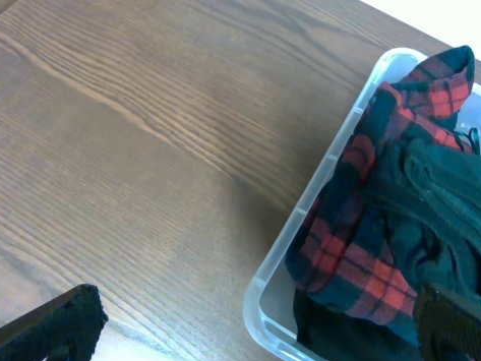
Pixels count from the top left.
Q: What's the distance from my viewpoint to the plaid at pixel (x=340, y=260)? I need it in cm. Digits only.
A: 24.0
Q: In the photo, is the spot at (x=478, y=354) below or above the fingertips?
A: below
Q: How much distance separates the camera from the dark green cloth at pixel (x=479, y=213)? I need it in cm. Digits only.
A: 21.1
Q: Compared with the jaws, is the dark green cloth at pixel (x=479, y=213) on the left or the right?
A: right
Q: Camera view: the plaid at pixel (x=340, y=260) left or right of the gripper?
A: right
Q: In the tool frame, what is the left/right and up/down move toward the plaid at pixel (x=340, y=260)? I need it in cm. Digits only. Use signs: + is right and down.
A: 6.6, 8.3
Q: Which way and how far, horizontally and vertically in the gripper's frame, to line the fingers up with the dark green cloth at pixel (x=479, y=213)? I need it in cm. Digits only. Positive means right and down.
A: 14.8, 3.7
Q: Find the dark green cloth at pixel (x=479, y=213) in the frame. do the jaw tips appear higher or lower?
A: lower
